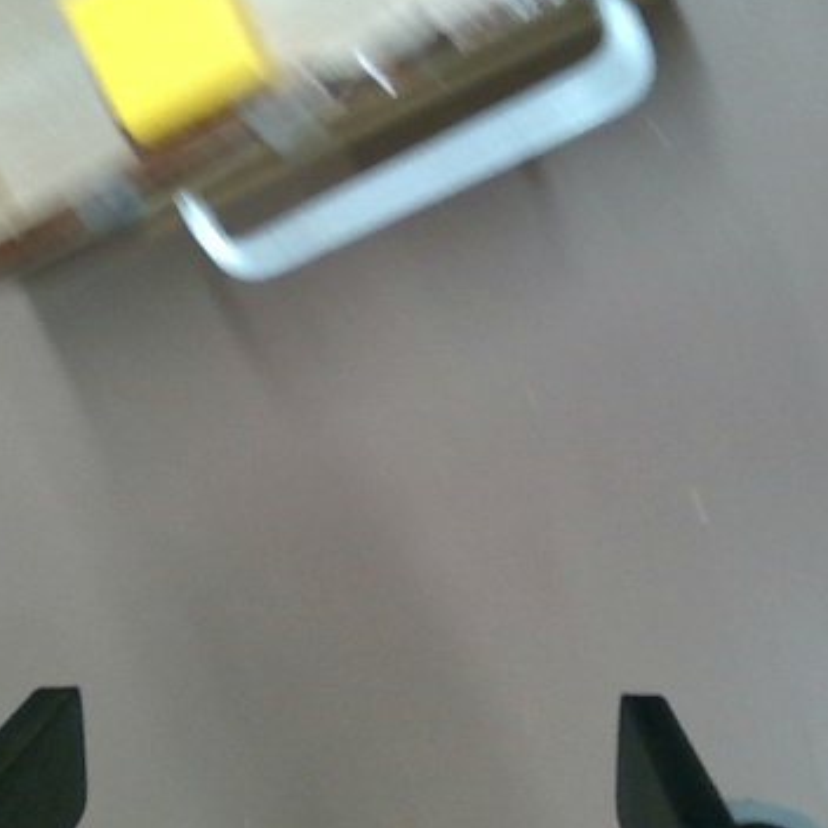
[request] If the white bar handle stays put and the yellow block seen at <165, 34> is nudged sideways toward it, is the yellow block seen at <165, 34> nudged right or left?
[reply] Right
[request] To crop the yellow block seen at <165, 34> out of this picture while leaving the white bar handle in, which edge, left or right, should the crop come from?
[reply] Left
